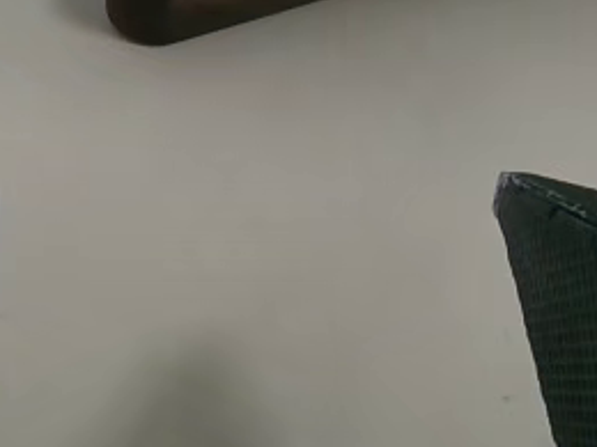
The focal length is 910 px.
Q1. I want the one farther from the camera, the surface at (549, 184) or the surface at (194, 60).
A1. the surface at (194, 60)

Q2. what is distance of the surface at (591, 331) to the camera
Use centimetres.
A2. 8.9 cm

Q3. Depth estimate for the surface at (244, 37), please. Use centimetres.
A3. 19.2 cm

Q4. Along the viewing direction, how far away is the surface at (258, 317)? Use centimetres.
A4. 13.9 cm

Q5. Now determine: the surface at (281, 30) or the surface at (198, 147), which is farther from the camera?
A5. the surface at (281, 30)

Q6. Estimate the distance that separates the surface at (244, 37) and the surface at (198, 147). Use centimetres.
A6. 3.6 cm

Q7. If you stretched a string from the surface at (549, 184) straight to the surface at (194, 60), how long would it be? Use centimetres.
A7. 10.0 cm

